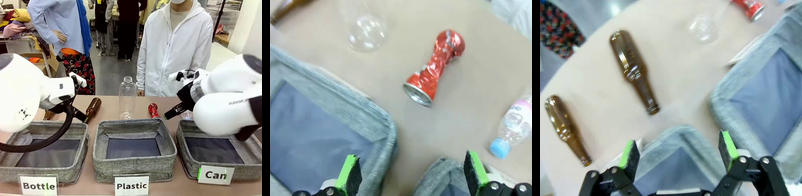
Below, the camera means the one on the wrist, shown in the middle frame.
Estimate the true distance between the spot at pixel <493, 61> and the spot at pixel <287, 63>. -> 360 millimetres
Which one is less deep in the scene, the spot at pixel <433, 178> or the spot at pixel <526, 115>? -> the spot at pixel <433, 178>
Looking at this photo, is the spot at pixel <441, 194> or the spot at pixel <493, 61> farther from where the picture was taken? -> the spot at pixel <493, 61>
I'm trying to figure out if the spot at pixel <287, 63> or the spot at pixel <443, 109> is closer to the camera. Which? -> the spot at pixel <287, 63>
